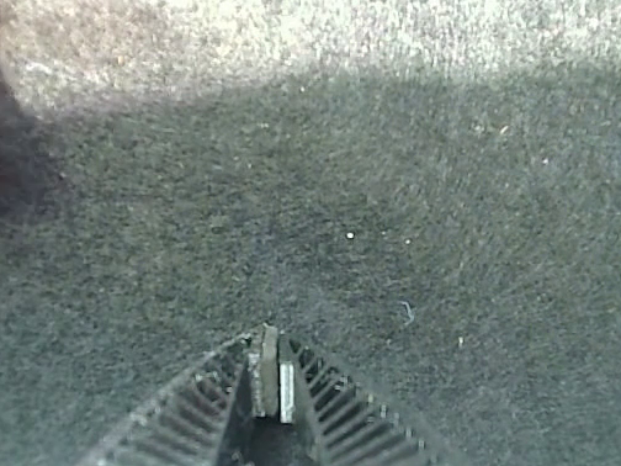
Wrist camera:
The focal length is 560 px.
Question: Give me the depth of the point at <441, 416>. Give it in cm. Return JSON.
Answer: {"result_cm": 12.5}

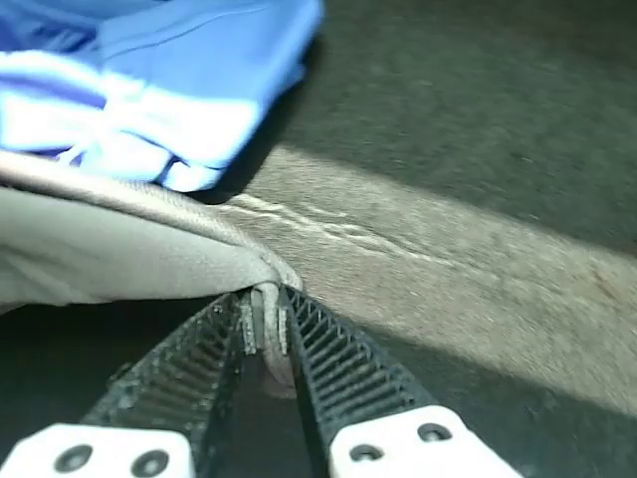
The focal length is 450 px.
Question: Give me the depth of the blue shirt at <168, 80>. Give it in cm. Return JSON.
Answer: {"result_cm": 21.4}

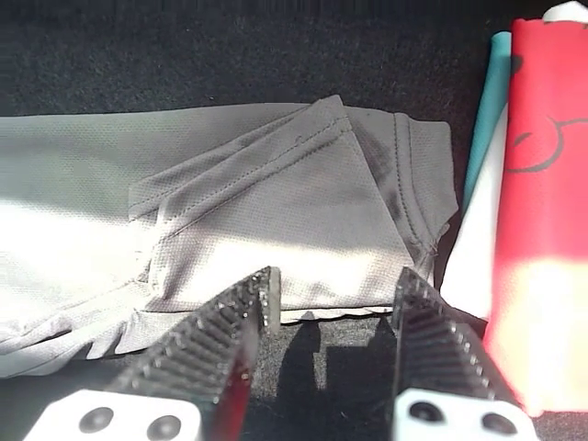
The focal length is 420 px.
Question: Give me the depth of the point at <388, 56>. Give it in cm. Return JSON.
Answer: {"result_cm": 22.2}

